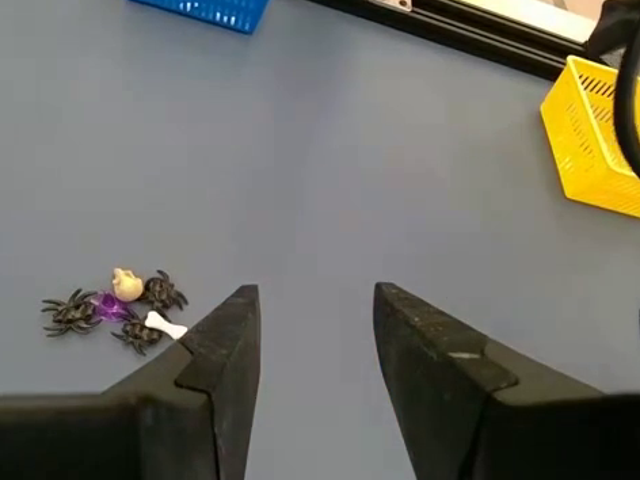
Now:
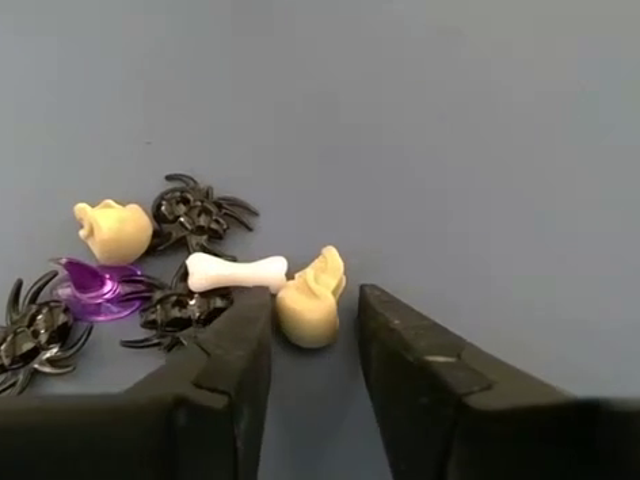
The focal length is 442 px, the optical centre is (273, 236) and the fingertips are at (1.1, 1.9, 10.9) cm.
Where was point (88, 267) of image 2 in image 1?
[111, 296]
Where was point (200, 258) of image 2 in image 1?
[154, 313]
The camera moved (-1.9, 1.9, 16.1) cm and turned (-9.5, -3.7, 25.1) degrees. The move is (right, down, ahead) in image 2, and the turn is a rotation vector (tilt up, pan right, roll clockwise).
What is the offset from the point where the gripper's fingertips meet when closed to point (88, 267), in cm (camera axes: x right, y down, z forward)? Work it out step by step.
Match in image 1: (111, 296)
Lens distortion: small
Corrected for the turn = (111, 296) rotated by (9.5, 3.7, -25.1) degrees = (168, 279)
Parallax in x = 168 − 88 = 80 px
Pixels from centre = 168 − 273 = -105 px
Depth = (focal length × move right − pixels from centre × move ahead) / parallax = (442 × (-1.9) − (-105) × 16.1) / 80 = (-839.8 − (-1690.5)) / 80 = 850.7 / 80 = 10.6 cm
Right of the camera = (x − centre x) × depth / focal length = (88 − 273) × 10.6 / 442 = -4.4 cm
Down from the camera = (y − centre y) × depth / focal length = (267 − 236) × 10.6 / 442 = 0.7 cm
Offset = (right, down, depth) − fingertips = (-4.4, 0.7, 10.6) − (1.1, 1.9, 10.9) = (-5.5, -1.2, -0.3) cm
Between the fingers? no
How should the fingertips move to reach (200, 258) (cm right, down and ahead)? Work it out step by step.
Match in image 1: (154, 313)
Lens distortion: small
Corrected for the turn = (154, 313) rotated by (9.5, 3.7, -25.1) degrees = (212, 276)
Parallax in y = 276 − 258 = 18 px
Pixels from centre = 276 − 236 = 40 px
Depth = (focal length × move down − pixels from centre × move ahead) / parallax = (442 × 1.9 − 40 × 16.1) / 18 = (839.8 − 644) / 18 = 195.8 / 18 = 10.9 cm
Right of the camera = (x − centre x) × depth / focal length = (200 − 273) × 10.9 / 442 = -1.8 cm
Down from the camera = (y − centre y) × depth / focal length = (258 − 236) × 10.9 / 442 = 0.5 cm
Offset = (right, down, depth) − fingertips = (-1.8, 0.5, 10.9) − (1.1, 1.9, 10.9) = (-2.9, -1.4, 0.0) cm
Between the fingers? maybe
